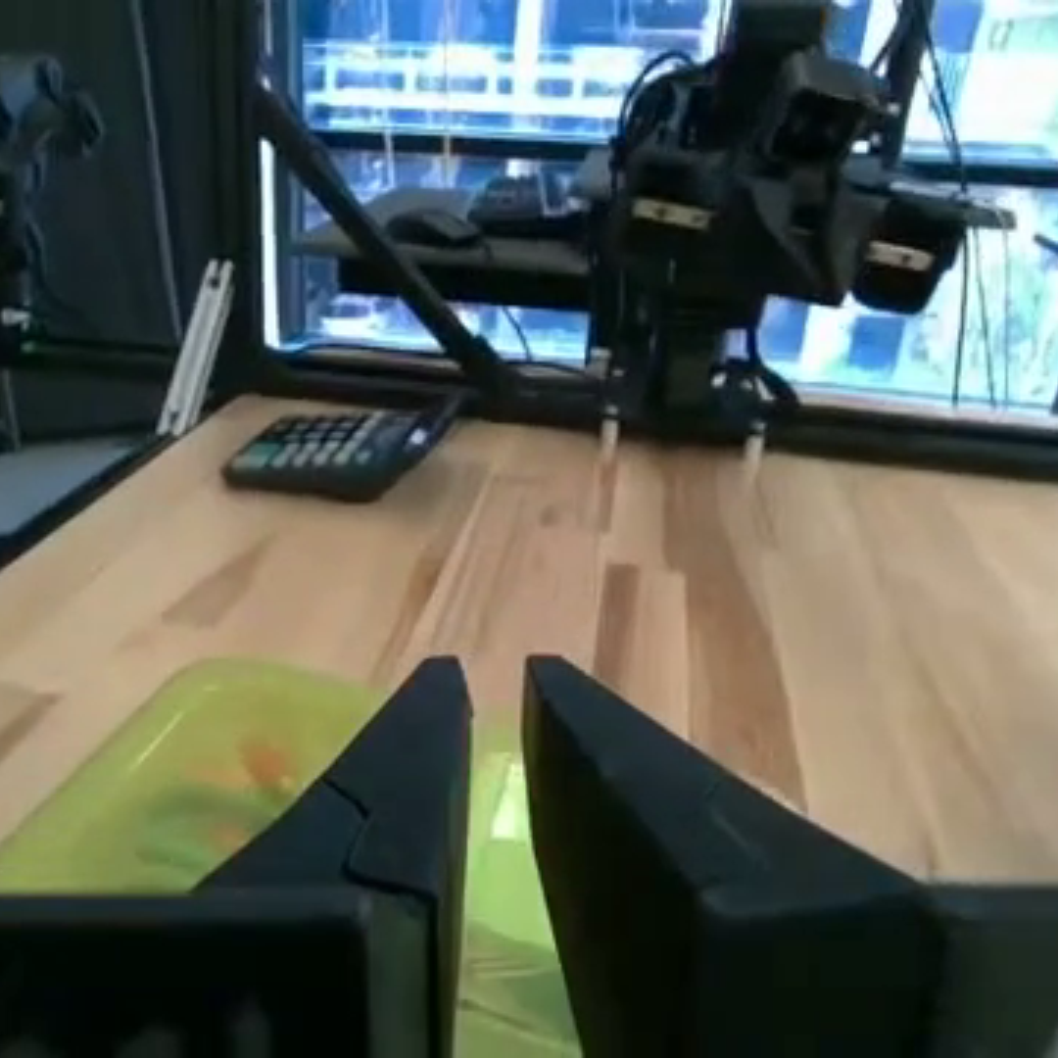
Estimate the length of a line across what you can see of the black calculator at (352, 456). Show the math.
Physical size ≈ 13.6 cm
Endpoints: (223, 468), (431, 449)
Size in pixels = √((431 - 223)² + (468 - 449)²) = 209 px
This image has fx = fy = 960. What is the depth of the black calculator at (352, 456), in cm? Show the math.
Depth = focal length × physical size / size in pixels = 960 × 13.6 / 209 = 62.5 cm
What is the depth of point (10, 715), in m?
0.40
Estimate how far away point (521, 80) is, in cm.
323.2
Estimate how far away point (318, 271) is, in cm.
81.6
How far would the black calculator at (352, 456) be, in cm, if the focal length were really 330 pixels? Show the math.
Depth = focal length × physical size / size in pixels = 330 × 13.6 / 209 = 21.5 cm
